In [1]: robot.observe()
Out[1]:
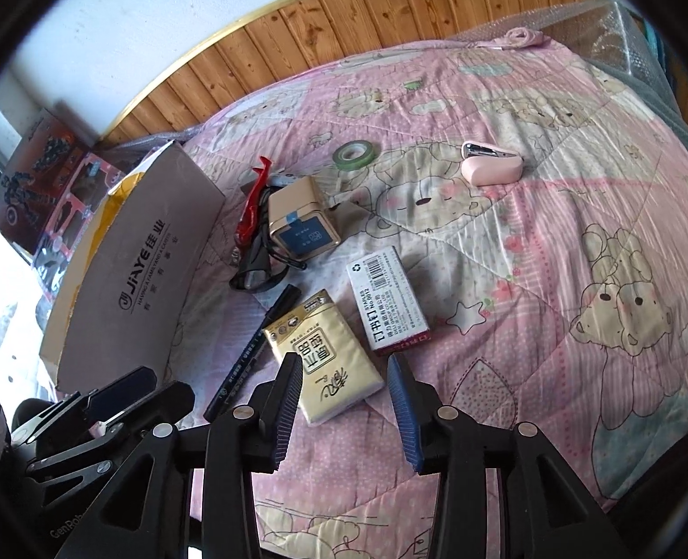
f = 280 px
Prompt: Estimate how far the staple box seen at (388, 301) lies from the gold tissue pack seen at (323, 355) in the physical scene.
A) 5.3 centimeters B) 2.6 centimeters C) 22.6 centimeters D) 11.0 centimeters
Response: A) 5.3 centimeters

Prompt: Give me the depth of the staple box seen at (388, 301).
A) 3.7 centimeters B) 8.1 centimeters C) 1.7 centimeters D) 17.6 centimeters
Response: D) 17.6 centimeters

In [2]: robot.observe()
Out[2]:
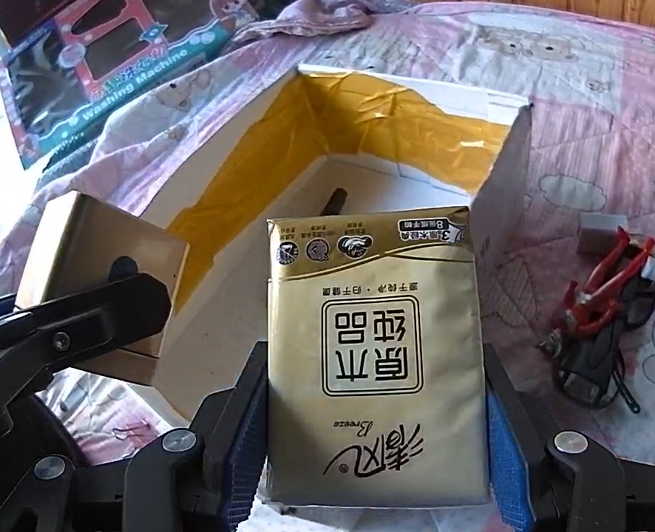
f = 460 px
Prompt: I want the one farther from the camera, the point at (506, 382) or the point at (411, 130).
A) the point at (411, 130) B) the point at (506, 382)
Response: A) the point at (411, 130)

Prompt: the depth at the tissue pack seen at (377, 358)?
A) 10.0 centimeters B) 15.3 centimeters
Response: A) 10.0 centimeters

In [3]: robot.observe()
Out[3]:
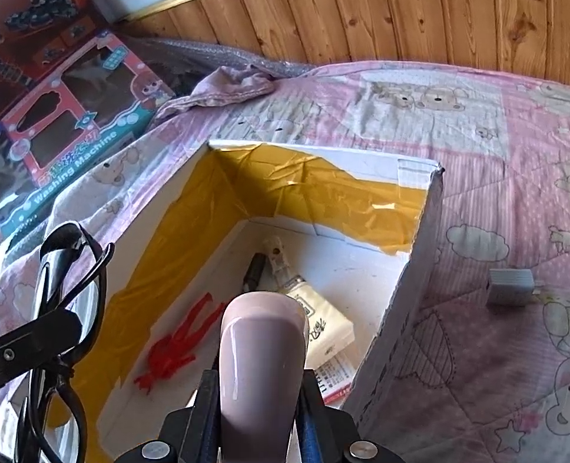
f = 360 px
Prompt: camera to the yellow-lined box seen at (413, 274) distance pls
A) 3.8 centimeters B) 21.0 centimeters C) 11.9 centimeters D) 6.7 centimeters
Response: B) 21.0 centimeters

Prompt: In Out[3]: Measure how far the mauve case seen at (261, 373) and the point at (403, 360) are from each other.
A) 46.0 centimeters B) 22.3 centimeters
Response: B) 22.3 centimeters

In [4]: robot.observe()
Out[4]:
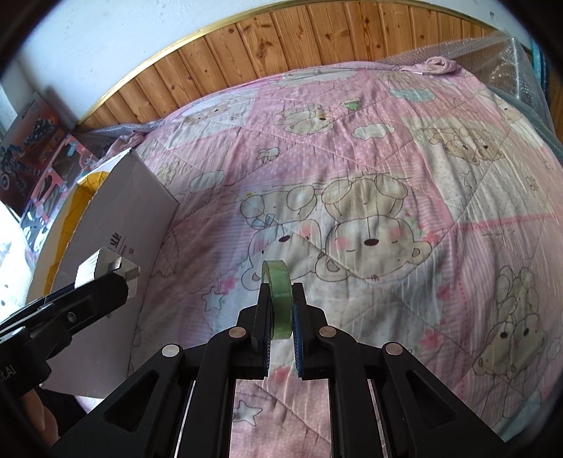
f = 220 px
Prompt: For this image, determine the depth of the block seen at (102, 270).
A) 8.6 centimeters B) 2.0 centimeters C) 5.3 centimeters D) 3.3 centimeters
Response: A) 8.6 centimeters

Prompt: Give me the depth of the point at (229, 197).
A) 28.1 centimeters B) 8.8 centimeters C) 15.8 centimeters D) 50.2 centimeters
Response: A) 28.1 centimeters

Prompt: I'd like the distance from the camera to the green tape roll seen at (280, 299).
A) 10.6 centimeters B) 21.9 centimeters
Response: A) 10.6 centimeters

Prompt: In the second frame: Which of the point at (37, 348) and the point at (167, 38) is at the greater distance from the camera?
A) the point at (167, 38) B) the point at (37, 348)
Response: A) the point at (167, 38)

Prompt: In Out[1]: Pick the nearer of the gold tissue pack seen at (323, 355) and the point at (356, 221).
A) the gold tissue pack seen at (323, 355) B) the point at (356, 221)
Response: A) the gold tissue pack seen at (323, 355)

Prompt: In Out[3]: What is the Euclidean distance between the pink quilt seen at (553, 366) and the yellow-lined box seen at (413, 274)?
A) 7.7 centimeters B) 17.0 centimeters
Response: B) 17.0 centimeters

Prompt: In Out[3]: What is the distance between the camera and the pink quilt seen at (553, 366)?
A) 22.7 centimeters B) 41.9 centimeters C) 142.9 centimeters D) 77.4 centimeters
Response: A) 22.7 centimeters

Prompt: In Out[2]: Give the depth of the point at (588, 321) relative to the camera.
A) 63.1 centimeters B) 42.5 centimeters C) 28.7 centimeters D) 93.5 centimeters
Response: C) 28.7 centimeters

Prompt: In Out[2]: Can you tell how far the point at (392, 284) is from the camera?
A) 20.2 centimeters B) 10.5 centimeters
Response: B) 10.5 centimeters

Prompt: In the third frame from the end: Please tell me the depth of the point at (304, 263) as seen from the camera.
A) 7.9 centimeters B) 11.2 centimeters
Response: B) 11.2 centimeters

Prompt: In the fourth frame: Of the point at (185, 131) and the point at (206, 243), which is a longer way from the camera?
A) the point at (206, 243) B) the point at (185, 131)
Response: B) the point at (185, 131)

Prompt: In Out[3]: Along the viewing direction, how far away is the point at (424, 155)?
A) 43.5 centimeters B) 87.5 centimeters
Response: A) 43.5 centimeters

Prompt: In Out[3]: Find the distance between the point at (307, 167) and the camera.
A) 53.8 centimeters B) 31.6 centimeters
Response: B) 31.6 centimeters

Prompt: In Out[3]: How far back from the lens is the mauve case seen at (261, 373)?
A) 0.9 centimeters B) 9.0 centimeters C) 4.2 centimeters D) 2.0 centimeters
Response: B) 9.0 centimeters

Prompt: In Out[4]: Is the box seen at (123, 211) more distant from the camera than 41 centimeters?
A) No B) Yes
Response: A) No

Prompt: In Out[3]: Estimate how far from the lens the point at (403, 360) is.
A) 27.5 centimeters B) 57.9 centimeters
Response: A) 27.5 centimeters

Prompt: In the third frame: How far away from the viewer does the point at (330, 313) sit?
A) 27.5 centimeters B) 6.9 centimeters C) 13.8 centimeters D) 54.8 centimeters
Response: A) 27.5 centimeters

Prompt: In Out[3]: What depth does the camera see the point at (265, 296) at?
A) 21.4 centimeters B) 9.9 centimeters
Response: B) 9.9 centimeters

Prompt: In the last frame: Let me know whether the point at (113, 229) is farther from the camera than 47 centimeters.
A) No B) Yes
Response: A) No

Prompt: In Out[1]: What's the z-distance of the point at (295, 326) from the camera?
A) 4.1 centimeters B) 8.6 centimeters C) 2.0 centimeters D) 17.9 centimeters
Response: D) 17.9 centimeters

